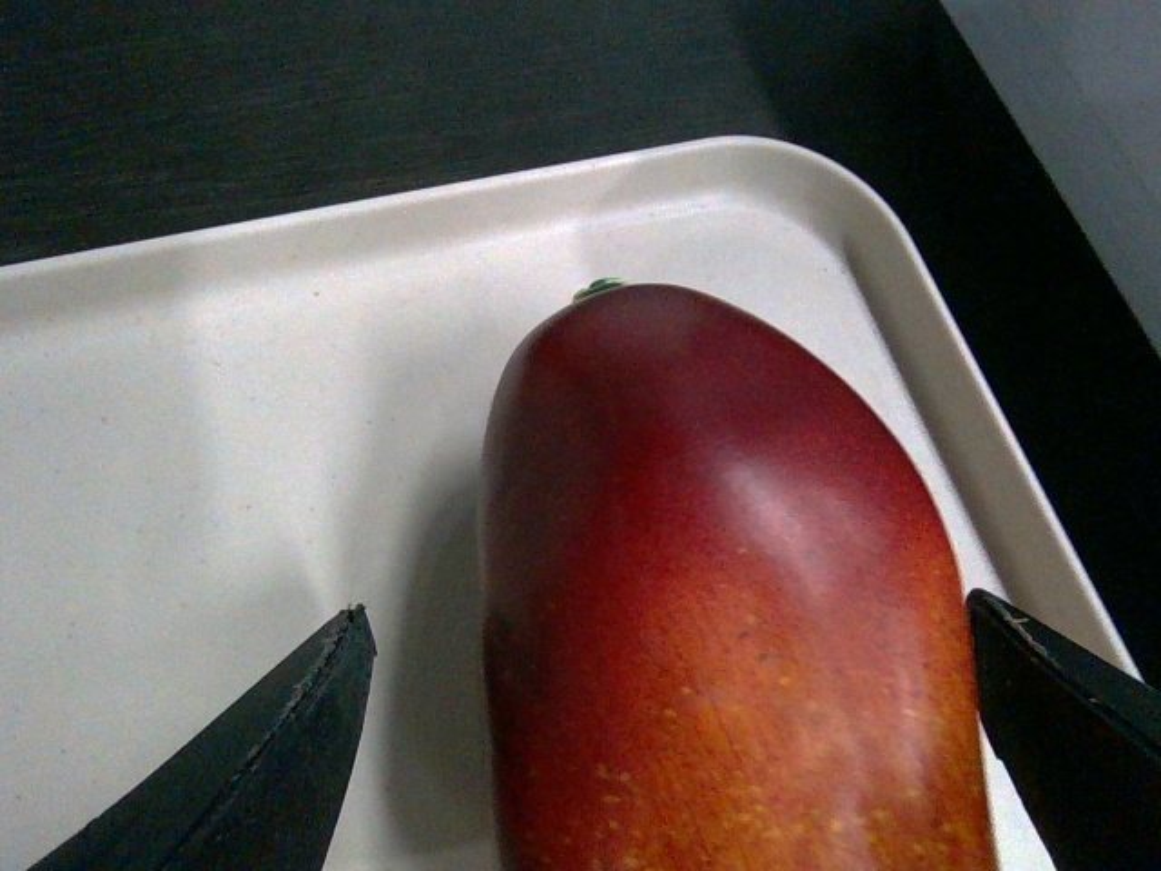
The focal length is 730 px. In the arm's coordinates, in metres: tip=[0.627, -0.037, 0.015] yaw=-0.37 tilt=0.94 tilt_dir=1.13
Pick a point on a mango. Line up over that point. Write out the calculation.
Mango: at (728, 616)
Spot straight below the gripper: (660, 615)
Error right in the image: about 0.002 m
Error up in the image: about -0.005 m
Image right, in the arm's axes = (cos(yaw), sin(yaw)) = (cos(-0.37), sin(-0.37)) = (0.932, -0.362)
Image up, in the arm's axes = (-sin(yaw), cos(yaw)) = (0.362, 0.932)
Move = error right * image right + error up * image up = 0.002 * (0.932, -0.362) + (-0.005) * (0.362, 0.932) = (0.000, -0.005) m
New position = tip + move = (0.627, -0.037) + (0.000, -0.005) = (0.627, -0.042) m
Distance to move = sqrt(0.000^2 + (-0.005)^2) = 0.005 m
Already lined up (within 0.02 m)? 0.005 < 0.02, so yes
